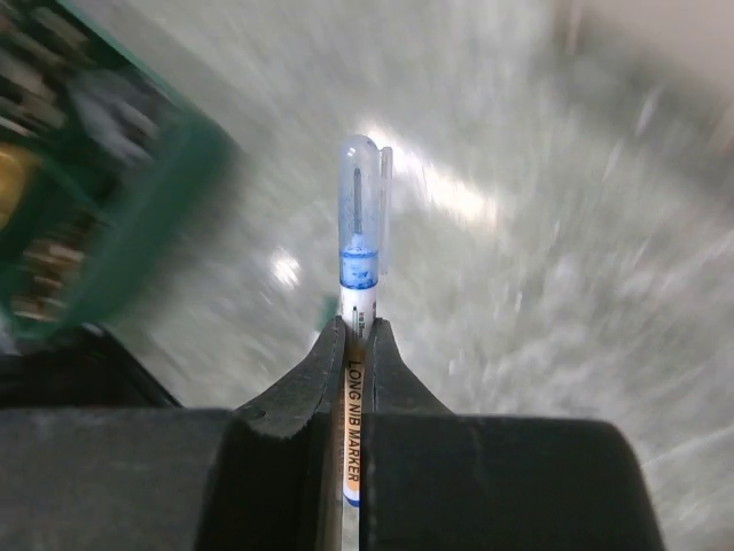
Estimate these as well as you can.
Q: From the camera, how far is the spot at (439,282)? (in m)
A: 0.354 m
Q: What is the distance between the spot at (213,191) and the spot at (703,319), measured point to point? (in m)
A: 0.402 m
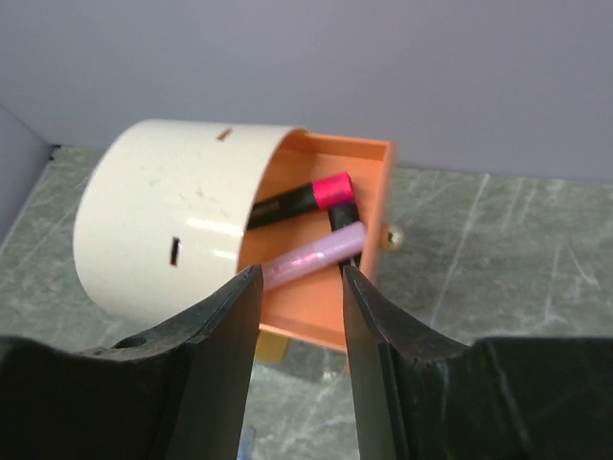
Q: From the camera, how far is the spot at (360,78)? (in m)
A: 0.442 m
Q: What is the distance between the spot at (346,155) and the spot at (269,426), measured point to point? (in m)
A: 0.330 m
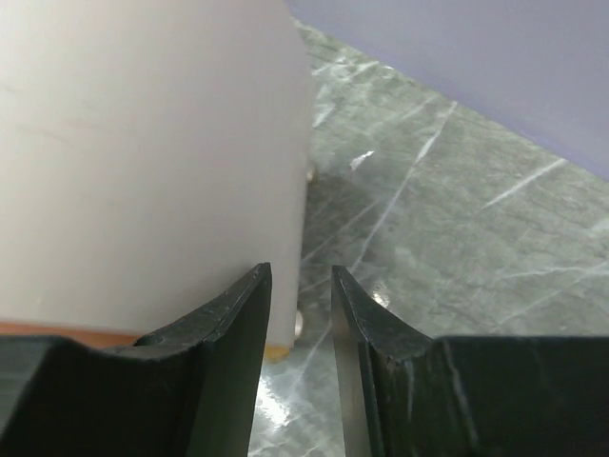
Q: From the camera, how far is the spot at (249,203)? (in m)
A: 0.162 m
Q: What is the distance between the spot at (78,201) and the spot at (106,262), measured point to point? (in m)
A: 0.020 m
